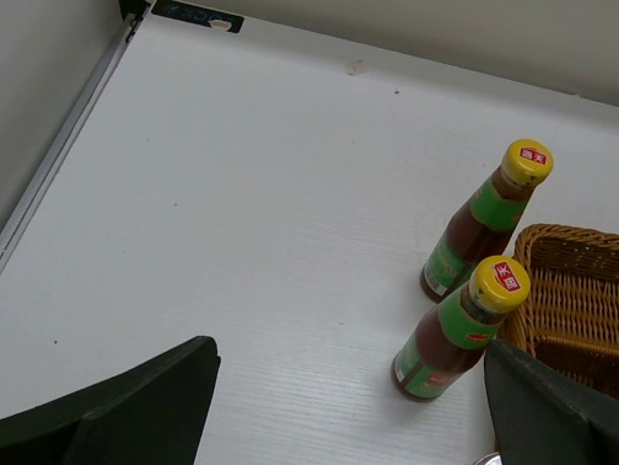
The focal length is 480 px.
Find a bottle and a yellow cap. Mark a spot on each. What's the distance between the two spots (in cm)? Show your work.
Bottle: pixel (479, 231), depth ~ 38.0 cm
Yellow cap: pixel (528, 161), depth ~ 32.2 cm
Offset in the image plane ~ 4.4 cm
Depth offset = 38.0 - 32.2 = 5.8 cm
Straight-line distance = sqrt(offset in the image plane**2 + depth offset**2) = sqrt(4.4**2 + 5.8**2) = 7.3 cm
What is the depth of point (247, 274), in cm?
45.9
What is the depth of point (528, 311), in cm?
42.3
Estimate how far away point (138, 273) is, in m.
0.441
